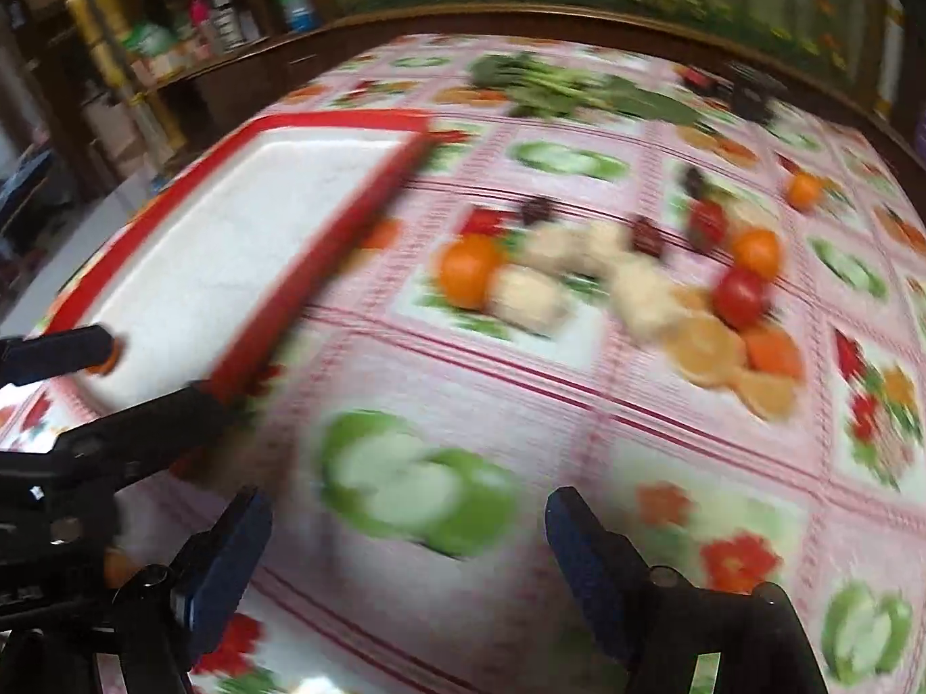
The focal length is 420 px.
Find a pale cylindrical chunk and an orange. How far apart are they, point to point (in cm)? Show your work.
Pale cylindrical chunk: at (525, 295), depth ≈ 16.7 cm
Orange: at (469, 262), depth ≈ 17.3 cm
Offset in the image plane ≈ 2.8 cm
Depth offset = 17.3 - 16.7 = 0.6 cm
Straight-line distance = √(offset in the image plane² + depth offset²) = √(2.8² + 0.6²) = 2.9 cm
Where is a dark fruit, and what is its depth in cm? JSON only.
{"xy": [536, 210], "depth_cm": 20.6}
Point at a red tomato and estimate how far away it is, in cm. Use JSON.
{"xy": [739, 299], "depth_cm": 14.5}
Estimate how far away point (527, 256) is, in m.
0.18
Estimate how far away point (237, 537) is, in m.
0.09
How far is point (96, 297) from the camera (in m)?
0.26
